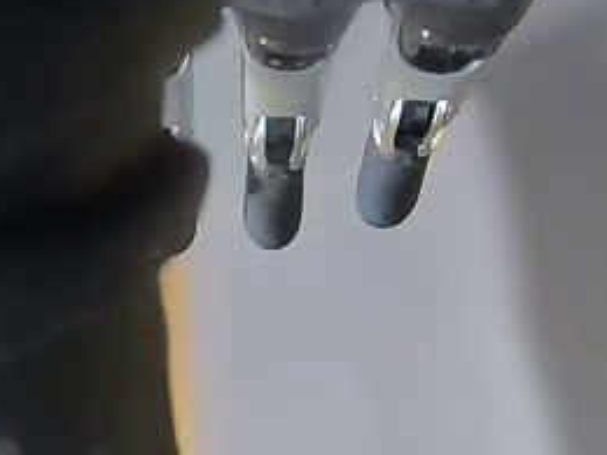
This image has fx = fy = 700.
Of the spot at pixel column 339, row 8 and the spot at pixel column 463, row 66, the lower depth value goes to the spot at pixel column 339, row 8.
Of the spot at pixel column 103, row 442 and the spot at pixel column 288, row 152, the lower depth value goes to the spot at pixel column 103, row 442.
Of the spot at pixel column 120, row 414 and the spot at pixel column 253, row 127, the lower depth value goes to the spot at pixel column 120, row 414.
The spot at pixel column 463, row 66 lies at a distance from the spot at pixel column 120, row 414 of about 3.6 inches.
